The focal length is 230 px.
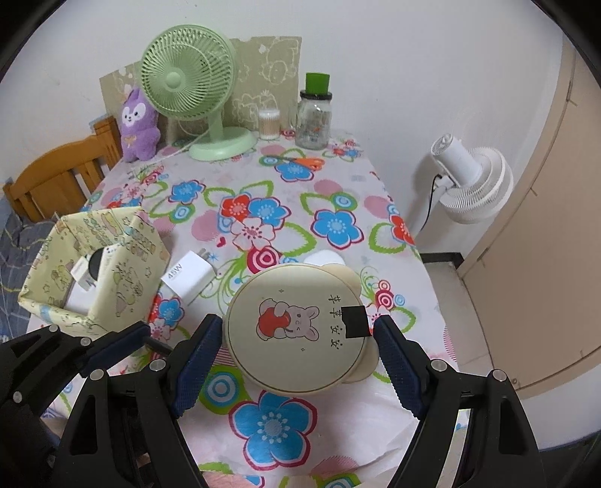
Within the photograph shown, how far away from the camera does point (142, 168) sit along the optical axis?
0.45m

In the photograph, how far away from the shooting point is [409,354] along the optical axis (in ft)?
0.26

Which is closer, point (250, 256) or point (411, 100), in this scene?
point (250, 256)

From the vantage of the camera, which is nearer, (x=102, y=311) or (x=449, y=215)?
(x=102, y=311)

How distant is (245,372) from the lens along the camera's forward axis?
0.10m

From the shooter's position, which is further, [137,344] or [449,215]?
[449,215]

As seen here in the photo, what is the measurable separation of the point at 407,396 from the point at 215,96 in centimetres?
48.1

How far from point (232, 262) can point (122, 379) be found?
24.3 cm

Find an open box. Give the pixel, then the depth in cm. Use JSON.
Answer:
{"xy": [124, 240], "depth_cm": 19.2}

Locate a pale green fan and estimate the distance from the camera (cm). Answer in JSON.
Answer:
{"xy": [188, 75], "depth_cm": 27.7}

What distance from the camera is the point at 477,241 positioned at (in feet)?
3.37

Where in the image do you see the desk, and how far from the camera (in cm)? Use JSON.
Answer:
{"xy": [338, 432], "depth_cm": 17.9}

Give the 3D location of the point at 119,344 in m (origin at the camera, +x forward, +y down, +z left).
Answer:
(0.098, 0.051, 0.105)

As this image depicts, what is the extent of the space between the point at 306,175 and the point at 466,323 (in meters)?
1.21

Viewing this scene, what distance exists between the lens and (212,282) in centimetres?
28.1

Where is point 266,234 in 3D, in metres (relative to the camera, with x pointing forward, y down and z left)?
(0.335, -0.034, 0.047)

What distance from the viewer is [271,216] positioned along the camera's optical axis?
35.6cm

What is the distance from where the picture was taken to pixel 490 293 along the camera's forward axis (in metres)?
0.93

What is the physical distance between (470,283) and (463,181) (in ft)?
2.82

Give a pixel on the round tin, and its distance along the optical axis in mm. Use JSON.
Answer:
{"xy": [297, 330], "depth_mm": 110}

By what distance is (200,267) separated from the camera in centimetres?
26.4
